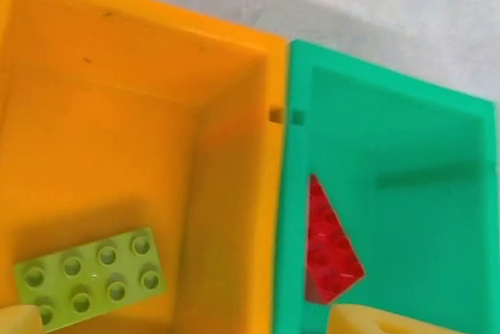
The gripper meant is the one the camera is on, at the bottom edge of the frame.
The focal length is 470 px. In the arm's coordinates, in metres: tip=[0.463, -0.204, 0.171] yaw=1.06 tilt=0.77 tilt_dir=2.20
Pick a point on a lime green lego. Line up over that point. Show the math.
Lime green lego: at (74, 285)
Going straight down, the gripper lands at: (77, 293)
Gap right in the image ≈ -0.001 m
Gap up in the image ≈ 0.004 m
Image right, in the arm's axes = (cos(yaw), sin(yaw)) = (cos(1.06), sin(1.06)) = (0.489, 0.872)
Image up, in the arm's axes = (-sin(yaw), cos(yaw)) = (-0.872, 0.489)
Move = gap right · image right + gap up · image up = -0.001 · (0.489, 0.872) + 0.004 · (-0.872, 0.489) = (-0.004, 0.001) m
Target = tip + move = (0.463, -0.204) + (-0.004, 0.001) = (0.459, -0.203) m
Length of the move = √((-0.004)² + 0.001²) = 0.004 m
Lined up already (within 0.02 m)? 0.004 < 0.02, so yes
